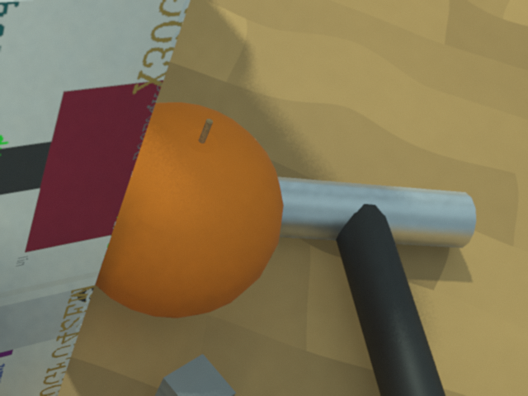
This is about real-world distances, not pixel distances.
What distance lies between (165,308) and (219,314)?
48mm

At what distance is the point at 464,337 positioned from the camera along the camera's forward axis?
0.44 m

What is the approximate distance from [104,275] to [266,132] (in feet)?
0.51

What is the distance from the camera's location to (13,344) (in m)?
0.31

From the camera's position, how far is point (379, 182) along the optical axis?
494 millimetres

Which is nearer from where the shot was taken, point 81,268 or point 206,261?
point 81,268

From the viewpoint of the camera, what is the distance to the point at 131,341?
1.269 ft

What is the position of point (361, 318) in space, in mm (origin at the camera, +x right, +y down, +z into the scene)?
(41, 50, 416)

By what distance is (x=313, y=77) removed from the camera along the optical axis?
0.53 meters

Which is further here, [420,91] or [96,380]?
[420,91]

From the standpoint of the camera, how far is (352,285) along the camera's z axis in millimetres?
426

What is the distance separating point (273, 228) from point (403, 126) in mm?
180

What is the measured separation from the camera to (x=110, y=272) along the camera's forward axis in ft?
1.17

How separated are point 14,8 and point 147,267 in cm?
15.8

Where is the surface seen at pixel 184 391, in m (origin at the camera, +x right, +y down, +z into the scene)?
(-0.028, 0.069, 0.357)

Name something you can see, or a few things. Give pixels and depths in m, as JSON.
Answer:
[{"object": "hammer", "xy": [379, 265], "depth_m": 0.422}]

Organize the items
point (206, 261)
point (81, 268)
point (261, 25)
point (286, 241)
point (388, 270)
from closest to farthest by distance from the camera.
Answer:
1. point (81, 268)
2. point (206, 261)
3. point (388, 270)
4. point (286, 241)
5. point (261, 25)

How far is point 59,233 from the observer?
0.28 meters
